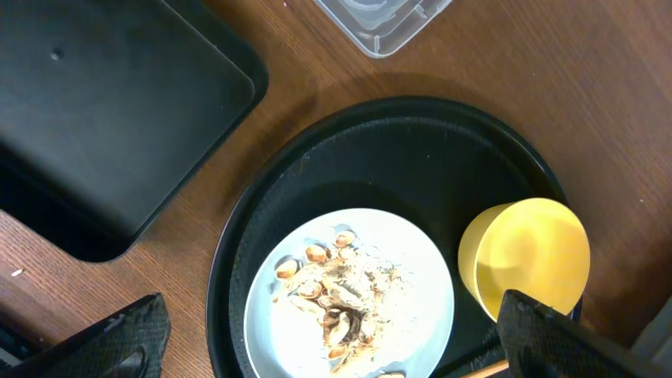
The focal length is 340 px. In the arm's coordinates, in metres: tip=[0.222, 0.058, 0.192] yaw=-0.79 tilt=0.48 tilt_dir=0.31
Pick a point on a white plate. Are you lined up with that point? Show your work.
White plate: at (284, 351)
Where the gripper would land: (280, 222)
Gap right in the picture ≈ 0.003 m
Gap up in the picture ≈ -0.113 m
Picture right, in the arm's axes = (cos(yaw), sin(yaw)) = (cos(-0.79), sin(-0.79)) = (0.704, -0.710)
Picture up, in the arm's axes = (-sin(yaw), cos(yaw)) = (0.710, 0.704)
Move = gap right × picture right + gap up × picture up = 0.003 × (0.704, -0.710) + (-0.113) × (0.710, 0.704) = (-0.078, -0.082) m
Target = tip + move = (0.222, 0.058) + (-0.078, -0.082) = (0.144, -0.024) m
Distance to move = √((-0.078)² + (-0.082)²) = 0.113 m
Lined up (within 0.02 m)? 0.113 ≥ 0.02, so no
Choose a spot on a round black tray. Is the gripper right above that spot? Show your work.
Round black tray: at (412, 156)
Where the gripper would land: (280, 222)
Gap right in the picture ≈ 0.121 m
Gap up in the picture ≈ 0.059 m
Picture right, in the arm's axes = (cos(yaw), sin(yaw)) = (cos(-0.79), sin(-0.79)) = (0.704, -0.710)
Picture up, in the arm's axes = (-sin(yaw), cos(yaw)) = (0.710, 0.704)
Move = gap right × picture right + gap up × picture up = 0.121 × (0.704, -0.710) + 0.059 × (0.710, 0.704) = (0.127, -0.044) m
Target = tip + move = (0.222, 0.058) + (0.127, -0.044) = (0.349, 0.014) m
Distance to move = √(0.127² + (-0.044)²) = 0.134 m
Lined up (within 0.02 m)? 0.134 ≥ 0.02, so no
